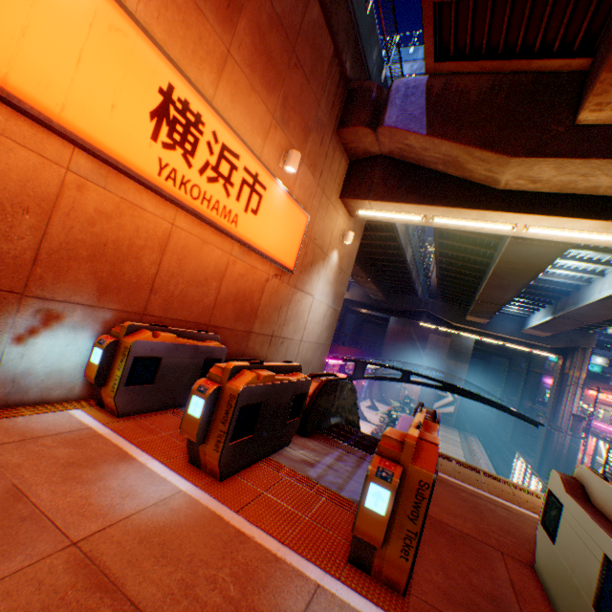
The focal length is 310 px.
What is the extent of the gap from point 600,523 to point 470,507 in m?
2.18

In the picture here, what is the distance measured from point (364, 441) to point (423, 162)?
25.6 feet

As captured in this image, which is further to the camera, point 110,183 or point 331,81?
point 331,81

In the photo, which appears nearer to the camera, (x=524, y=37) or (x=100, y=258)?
(x=100, y=258)

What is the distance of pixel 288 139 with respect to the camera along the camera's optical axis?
6.99 metres

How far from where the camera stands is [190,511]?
2707mm

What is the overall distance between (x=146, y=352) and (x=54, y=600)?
109 inches

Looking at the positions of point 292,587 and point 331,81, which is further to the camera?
point 331,81

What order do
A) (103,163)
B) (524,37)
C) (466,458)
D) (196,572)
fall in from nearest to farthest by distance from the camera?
(196,572)
(103,163)
(524,37)
(466,458)

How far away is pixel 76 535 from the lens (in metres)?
2.14

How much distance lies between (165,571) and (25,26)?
469 centimetres

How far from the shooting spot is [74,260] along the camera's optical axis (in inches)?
147

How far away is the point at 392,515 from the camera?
8.04ft

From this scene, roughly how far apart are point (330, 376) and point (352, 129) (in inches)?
275

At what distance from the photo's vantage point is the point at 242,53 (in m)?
5.28

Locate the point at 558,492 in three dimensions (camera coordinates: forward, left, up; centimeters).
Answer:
(325, -269, -199)

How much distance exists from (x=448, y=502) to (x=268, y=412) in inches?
115

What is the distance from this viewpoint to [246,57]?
5.38 metres

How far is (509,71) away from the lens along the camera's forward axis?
730 centimetres

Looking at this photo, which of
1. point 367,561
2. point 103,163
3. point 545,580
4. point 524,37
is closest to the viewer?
point 367,561

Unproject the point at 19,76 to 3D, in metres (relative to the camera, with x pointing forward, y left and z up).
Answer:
(2.83, 2.65, 2.13)

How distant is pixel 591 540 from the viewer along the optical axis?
2.51 metres

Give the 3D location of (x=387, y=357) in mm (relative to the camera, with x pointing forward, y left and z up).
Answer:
(48031, -12833, -8030)
